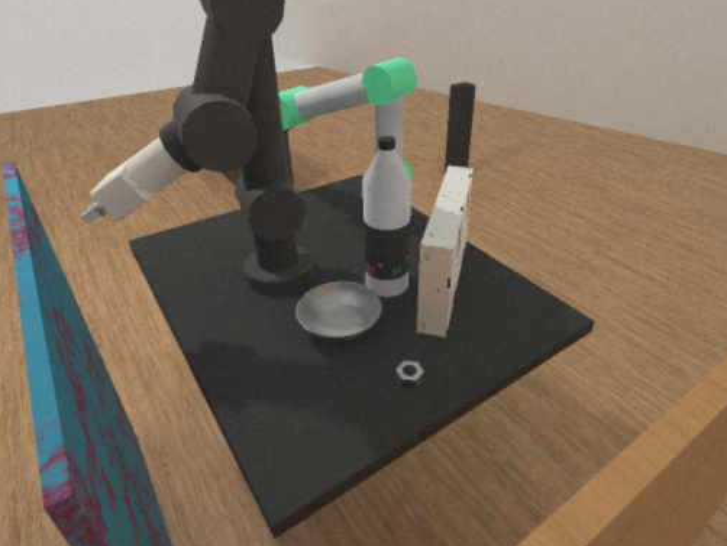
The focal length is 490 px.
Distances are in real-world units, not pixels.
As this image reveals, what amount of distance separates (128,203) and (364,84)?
0.524 metres

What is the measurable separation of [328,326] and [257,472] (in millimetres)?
292

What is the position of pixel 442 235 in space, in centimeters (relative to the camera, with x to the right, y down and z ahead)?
(13.1, -6.3, 79.5)

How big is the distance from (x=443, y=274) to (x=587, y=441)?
94.8 centimetres

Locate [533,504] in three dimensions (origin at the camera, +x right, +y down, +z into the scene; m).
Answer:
(0.444, 0.602, 1.273)

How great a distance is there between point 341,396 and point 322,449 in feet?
0.315

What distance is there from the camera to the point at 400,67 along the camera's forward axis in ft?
3.245

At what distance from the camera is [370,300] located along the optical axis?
0.922 m

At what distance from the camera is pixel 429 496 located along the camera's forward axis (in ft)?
4.286

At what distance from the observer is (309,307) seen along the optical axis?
0.918m

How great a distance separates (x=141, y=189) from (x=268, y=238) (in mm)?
232

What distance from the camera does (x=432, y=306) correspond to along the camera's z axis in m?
0.840

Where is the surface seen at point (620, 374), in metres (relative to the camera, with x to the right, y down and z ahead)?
(0.868, 0.342, 1.613)

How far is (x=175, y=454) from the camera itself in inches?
56.87

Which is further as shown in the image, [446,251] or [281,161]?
[281,161]

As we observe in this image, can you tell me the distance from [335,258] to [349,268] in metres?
0.052

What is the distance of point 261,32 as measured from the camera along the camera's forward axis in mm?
724

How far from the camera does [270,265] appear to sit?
3.225ft

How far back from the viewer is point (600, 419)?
1.473m
